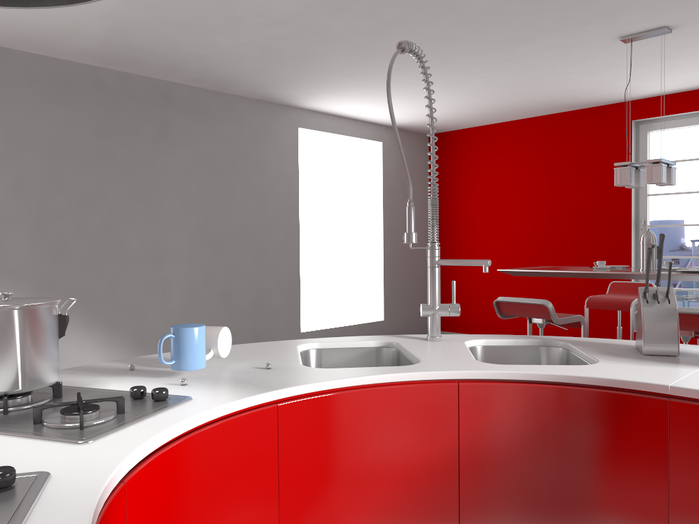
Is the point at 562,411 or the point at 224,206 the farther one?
the point at 224,206

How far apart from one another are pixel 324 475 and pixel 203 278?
4240mm

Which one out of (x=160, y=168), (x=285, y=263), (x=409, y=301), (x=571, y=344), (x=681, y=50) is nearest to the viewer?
(x=571, y=344)

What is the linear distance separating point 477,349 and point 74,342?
367 centimetres

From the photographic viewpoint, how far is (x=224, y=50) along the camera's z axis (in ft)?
14.3

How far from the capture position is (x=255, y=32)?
13.1 feet

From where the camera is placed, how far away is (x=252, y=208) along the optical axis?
5.77 m

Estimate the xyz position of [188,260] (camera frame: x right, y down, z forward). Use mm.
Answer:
(-1406, -15, 5294)

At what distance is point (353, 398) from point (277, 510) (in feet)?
0.95

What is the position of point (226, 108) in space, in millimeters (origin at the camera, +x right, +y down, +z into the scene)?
(-1130, -1412, 5553)

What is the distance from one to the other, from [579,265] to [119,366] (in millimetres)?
5727

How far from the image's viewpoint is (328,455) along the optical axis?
4.49 ft

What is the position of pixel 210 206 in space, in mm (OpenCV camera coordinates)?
(-1250, -500, 5445)

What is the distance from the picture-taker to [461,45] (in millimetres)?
4297

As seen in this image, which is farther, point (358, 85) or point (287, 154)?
point (287, 154)

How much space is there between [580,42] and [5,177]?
4149 mm

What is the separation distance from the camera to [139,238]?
16.3 ft

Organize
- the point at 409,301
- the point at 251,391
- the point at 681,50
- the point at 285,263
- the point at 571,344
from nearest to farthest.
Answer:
the point at 251,391 → the point at 571,344 → the point at 681,50 → the point at 285,263 → the point at 409,301

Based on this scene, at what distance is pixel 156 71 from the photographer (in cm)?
485

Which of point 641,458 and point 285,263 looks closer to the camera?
point 641,458

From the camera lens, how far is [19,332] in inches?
43.8

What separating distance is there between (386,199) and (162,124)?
2.92 m

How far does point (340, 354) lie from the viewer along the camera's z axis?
1.92 metres
